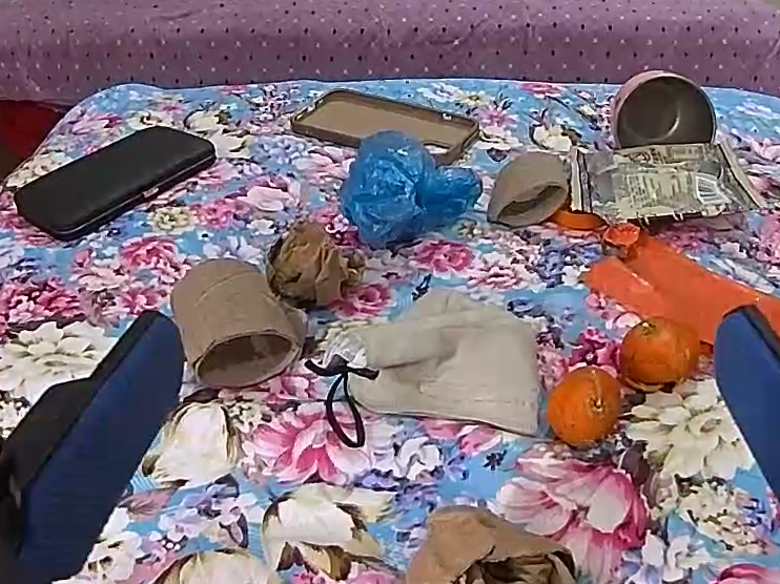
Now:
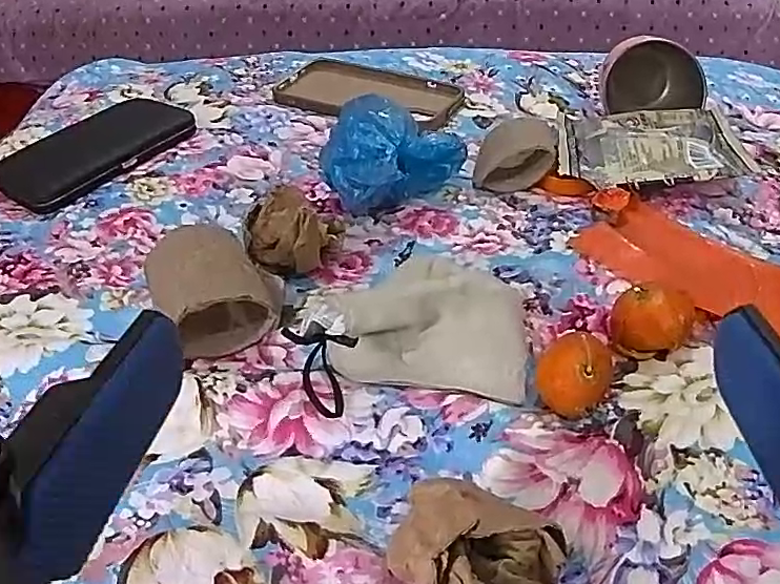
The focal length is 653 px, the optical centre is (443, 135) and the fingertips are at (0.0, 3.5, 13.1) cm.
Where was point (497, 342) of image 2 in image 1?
[511, 375]
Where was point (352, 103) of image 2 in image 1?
[371, 139]
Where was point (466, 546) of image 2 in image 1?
[482, 569]
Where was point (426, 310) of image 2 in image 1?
[443, 343]
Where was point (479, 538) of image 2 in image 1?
[495, 562]
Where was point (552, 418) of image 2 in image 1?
[563, 448]
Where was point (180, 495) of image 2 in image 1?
[207, 519]
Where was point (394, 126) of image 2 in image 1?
[412, 163]
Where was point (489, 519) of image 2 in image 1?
[504, 544]
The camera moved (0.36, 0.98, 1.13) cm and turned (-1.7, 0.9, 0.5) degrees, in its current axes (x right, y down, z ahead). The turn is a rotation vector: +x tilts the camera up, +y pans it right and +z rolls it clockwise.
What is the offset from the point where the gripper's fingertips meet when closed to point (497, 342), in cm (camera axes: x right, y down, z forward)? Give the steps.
Match in image 1: (511, 375)
Lens distortion: too large to triangulate
Depth by eye ~ 25.4 cm
Right of the camera ~ 2.2 cm
Down from the camera ~ 8.4 cm
Offset = (right, down, depth) - fingertips = (2.2, 8.4, 25.4) - (0.0, 3.5, 13.1) = (2.2, 4.9, 12.3) cm
Would closing now pinch that exact spot? no
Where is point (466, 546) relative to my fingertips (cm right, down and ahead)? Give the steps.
Match in image 1: (482, 569)
Lens distortion: too large to triangulate
Depth by eye ~ 15.0 cm
Right of the camera ~ 0.6 cm
Down from the camera ~ 11.1 cm
Offset = (right, down, depth) - fingertips = (0.6, 11.1, 15.0) - (0.0, 3.5, 13.1) = (0.6, 7.6, 1.9) cm
Would closing now pinch that exact spot? no
